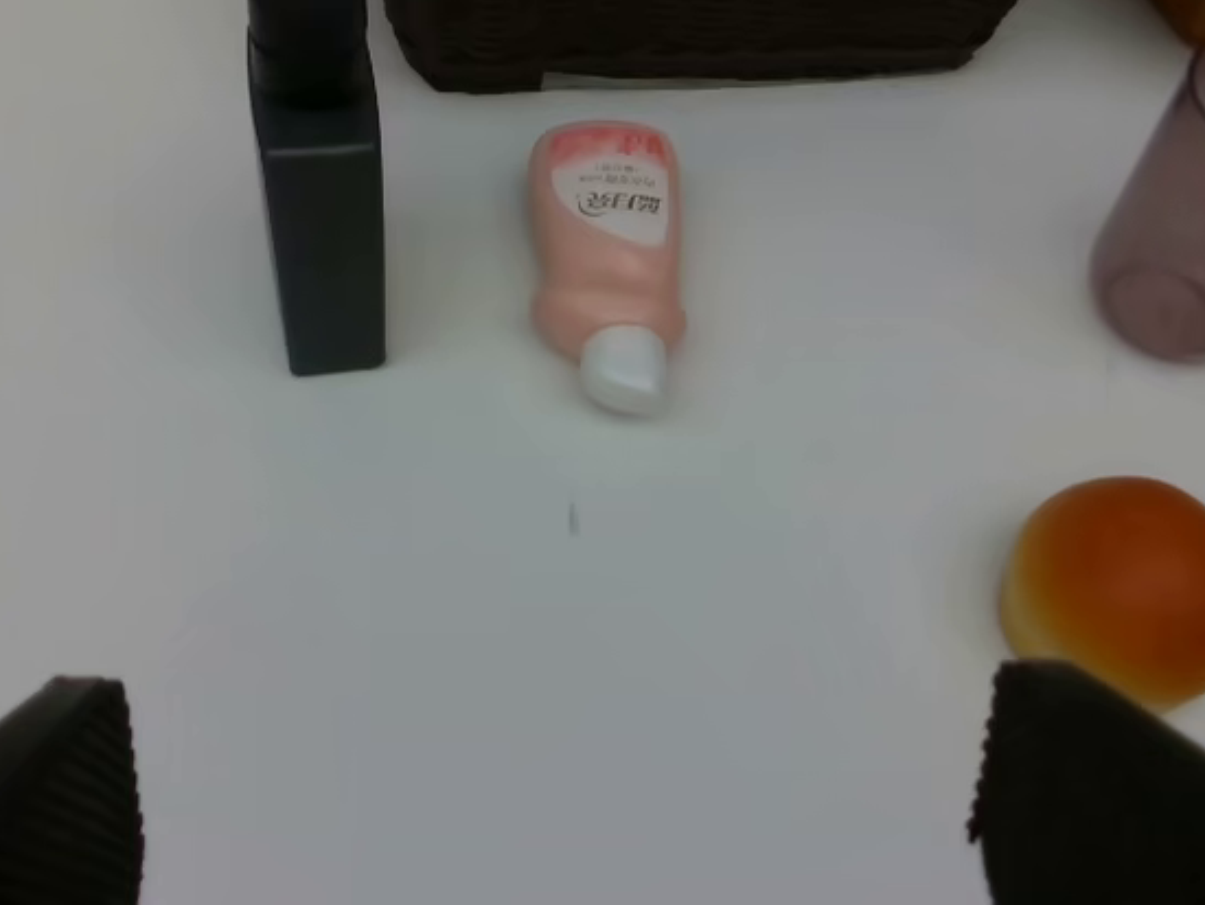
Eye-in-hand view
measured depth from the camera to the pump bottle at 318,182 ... 375 mm
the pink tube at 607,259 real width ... 47 mm
